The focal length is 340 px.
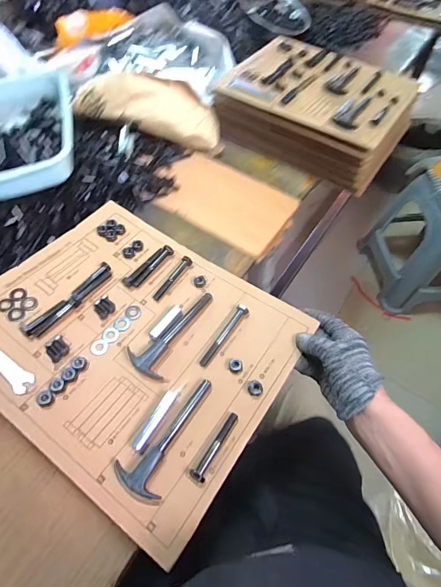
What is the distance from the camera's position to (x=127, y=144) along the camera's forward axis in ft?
2.493

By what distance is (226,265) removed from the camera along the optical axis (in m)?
0.640

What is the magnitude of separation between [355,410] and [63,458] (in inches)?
12.03

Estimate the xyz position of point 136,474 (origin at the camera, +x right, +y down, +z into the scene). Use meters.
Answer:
(-0.084, 0.180, 0.349)

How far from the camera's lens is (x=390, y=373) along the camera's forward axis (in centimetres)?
146.4

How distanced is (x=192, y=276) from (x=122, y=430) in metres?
0.211

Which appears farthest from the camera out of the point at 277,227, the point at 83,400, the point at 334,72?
the point at 334,72

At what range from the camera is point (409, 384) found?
1.433 metres

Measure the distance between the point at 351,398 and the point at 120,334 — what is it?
0.922ft

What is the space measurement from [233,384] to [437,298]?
51.88 inches

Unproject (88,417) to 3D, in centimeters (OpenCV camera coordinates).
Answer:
(-14.6, 13.8, 38.8)

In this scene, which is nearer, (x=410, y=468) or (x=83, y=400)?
(x=410, y=468)

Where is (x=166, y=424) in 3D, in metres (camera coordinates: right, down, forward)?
(-0.060, 0.145, 0.387)

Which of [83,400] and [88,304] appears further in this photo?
[88,304]

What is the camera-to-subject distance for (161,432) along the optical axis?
38.2 centimetres

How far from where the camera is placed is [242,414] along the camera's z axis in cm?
39.2

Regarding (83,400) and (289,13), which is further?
(289,13)

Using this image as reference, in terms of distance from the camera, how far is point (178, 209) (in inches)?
27.79

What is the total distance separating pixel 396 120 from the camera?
0.686 metres

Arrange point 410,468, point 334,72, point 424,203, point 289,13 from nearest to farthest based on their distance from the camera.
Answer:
point 410,468 → point 334,72 → point 289,13 → point 424,203

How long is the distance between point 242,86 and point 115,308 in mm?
548

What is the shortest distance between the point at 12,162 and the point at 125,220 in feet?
0.905

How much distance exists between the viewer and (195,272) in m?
0.485
